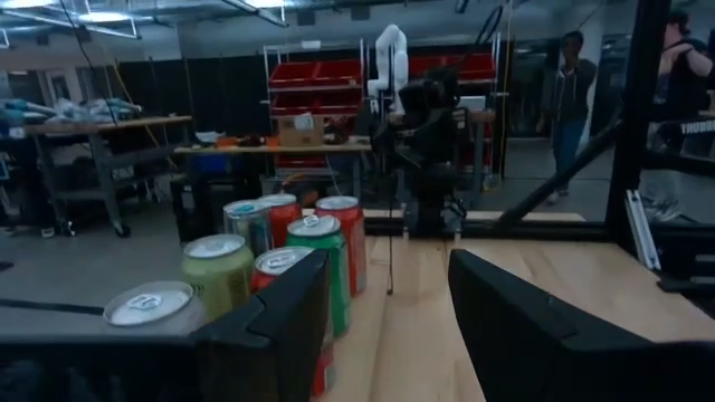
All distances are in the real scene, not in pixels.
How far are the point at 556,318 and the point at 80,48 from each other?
15.918 ft

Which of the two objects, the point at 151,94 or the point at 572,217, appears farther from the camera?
the point at 151,94

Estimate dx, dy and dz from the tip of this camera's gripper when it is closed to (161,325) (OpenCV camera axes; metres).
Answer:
(-0.136, 0.057, 0.117)

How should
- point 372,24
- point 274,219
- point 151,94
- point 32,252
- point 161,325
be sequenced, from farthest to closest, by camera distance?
point 372,24, point 151,94, point 32,252, point 274,219, point 161,325

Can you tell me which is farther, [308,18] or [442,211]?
[308,18]

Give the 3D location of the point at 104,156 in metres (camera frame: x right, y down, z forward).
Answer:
(-2.236, -0.417, 3.132)

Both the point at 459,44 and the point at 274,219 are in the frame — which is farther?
the point at 459,44

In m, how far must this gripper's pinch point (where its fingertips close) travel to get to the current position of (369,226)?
0.698

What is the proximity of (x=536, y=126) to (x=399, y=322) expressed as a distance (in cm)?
435.5

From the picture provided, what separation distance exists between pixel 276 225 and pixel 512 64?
174.31 inches

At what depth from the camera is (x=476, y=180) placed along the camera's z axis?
11.255 ft

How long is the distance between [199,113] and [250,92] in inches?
22.60

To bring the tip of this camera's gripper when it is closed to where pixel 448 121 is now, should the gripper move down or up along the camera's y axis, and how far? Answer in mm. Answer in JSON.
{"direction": "up", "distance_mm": 149}

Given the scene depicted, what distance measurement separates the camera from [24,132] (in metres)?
2.737

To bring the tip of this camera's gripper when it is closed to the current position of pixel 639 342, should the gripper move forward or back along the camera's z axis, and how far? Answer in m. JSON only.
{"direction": "back", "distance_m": 0.054}

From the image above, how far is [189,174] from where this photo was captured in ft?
9.791

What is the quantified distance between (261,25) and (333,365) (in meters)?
4.442

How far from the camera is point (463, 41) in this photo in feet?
13.560

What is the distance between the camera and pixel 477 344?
0.087 metres

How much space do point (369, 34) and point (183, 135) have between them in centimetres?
229.5

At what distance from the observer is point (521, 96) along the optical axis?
4168 mm

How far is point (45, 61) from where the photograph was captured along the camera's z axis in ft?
11.501

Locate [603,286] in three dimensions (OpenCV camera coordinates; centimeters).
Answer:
(37.8, 12.7, 55.6)

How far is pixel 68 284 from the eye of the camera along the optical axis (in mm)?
2359

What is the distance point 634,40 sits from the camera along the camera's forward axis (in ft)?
2.049

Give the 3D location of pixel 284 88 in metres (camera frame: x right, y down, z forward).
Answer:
(-0.809, -1.234, 3.850)

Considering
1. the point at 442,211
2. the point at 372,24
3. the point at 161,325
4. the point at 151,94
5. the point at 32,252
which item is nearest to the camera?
the point at 161,325
